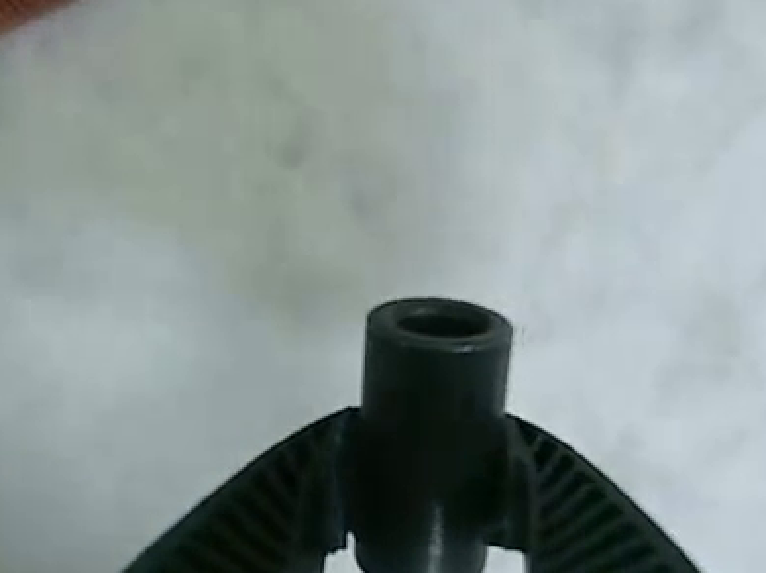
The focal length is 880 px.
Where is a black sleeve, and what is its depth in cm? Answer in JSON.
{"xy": [437, 356], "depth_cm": 11.1}
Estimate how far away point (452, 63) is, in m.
0.14
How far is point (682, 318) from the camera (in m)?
0.15
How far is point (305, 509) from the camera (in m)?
0.11
